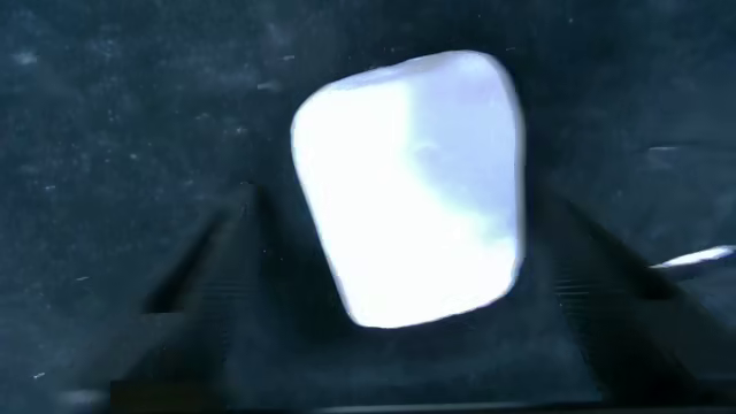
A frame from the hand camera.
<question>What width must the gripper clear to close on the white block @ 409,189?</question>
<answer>6.3 cm</answer>
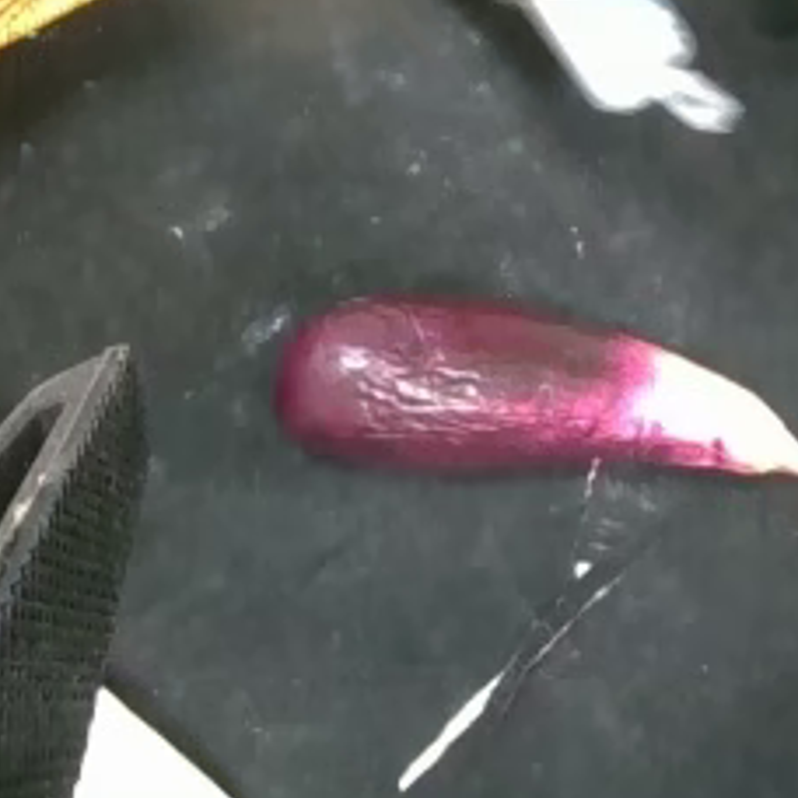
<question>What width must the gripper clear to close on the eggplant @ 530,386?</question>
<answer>4.0 cm</answer>
